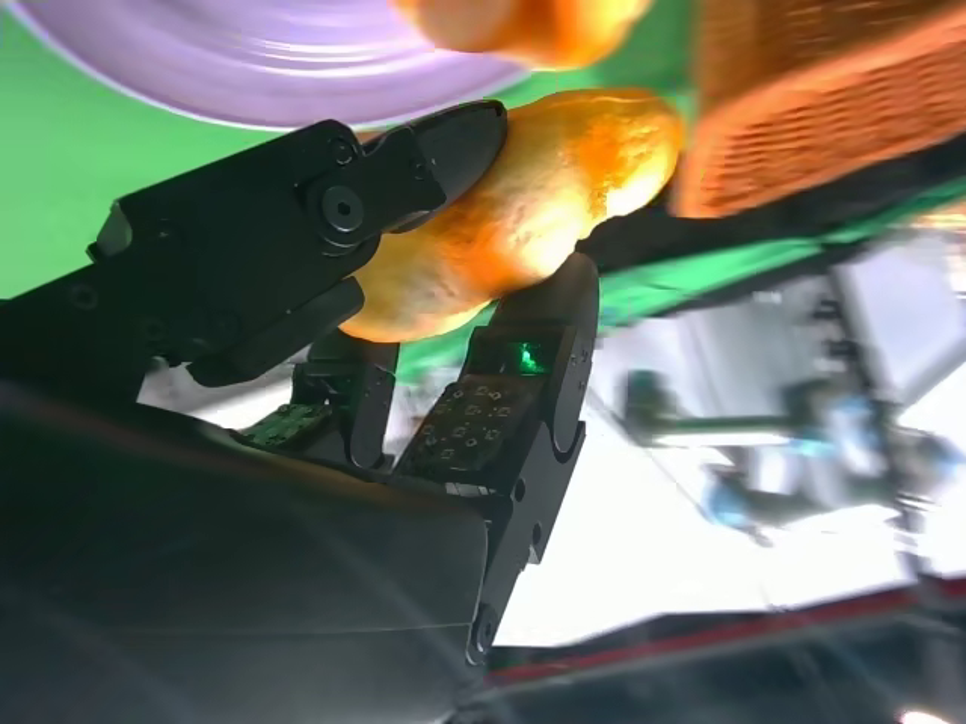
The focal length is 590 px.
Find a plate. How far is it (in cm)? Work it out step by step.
Position in the image: (263, 64)
Opposite edges: (74, 64), (510, 64)
Apparent span = 510 - 74 = 436 px
Real span ≈ 16.3 cm
Distance = focal length * real span / apparent span = 590 * 16.3 / 436 = 22.1 cm
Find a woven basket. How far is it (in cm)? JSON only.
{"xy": [776, 56], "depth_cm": 21.1}
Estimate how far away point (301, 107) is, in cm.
23.6
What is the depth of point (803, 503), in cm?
157.4
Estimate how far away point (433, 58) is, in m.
0.236
